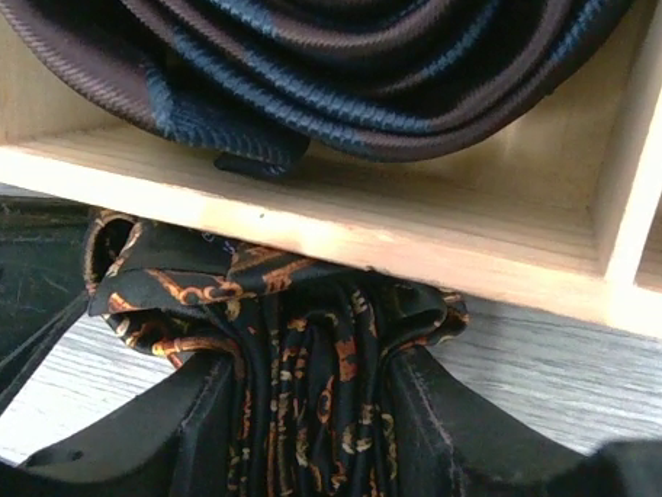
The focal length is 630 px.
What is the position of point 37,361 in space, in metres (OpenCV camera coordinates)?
(-0.067, 0.026, 0.142)

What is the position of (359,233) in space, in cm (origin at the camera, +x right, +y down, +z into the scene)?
(0.4, -0.2, 9.0)

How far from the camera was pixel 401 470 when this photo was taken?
0.363 ft

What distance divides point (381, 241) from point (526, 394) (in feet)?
0.231

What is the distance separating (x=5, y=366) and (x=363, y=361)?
8.3 centimetres

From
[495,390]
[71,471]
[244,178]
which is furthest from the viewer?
[495,390]

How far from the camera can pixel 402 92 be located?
81 mm

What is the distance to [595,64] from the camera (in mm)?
115

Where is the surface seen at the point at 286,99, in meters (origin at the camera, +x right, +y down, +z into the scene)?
(-0.006, -0.019, 0.081)

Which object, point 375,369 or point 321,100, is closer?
point 321,100

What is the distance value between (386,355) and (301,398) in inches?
0.70

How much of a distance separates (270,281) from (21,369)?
0.249 feet

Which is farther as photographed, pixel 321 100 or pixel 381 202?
pixel 381 202

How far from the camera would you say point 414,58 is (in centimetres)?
7.8

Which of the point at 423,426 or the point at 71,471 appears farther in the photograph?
the point at 423,426

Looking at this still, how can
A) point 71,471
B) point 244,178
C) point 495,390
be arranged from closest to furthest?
point 71,471 < point 244,178 < point 495,390

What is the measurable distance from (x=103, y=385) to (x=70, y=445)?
0.356 ft

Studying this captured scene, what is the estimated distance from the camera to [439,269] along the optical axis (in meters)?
0.087

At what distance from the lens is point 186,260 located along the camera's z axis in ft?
0.347

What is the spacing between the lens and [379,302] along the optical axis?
0.389ft

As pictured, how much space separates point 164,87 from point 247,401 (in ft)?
0.199

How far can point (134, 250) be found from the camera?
0.357 ft

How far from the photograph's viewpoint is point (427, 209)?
0.103 m
